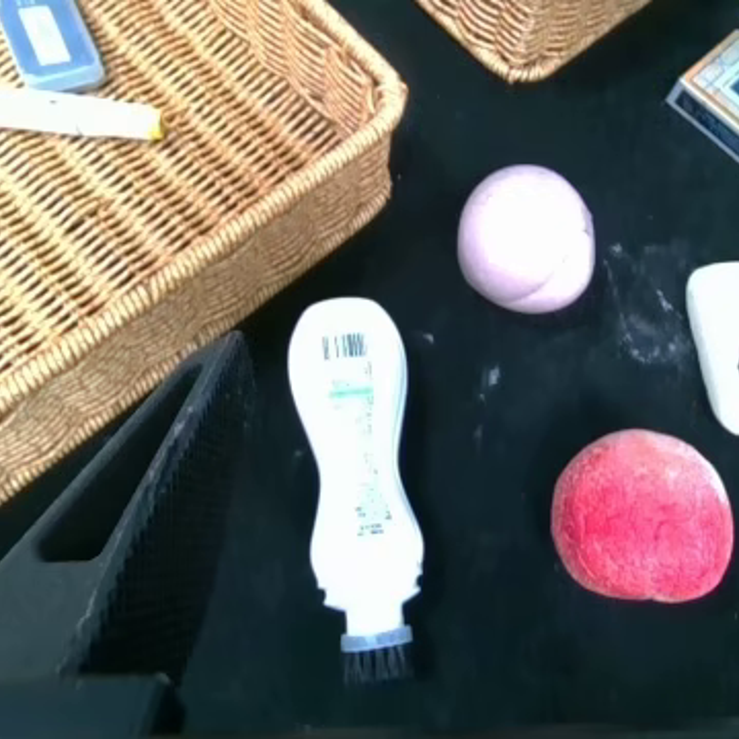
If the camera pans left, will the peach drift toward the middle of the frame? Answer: no
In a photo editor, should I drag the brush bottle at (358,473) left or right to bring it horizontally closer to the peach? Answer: right
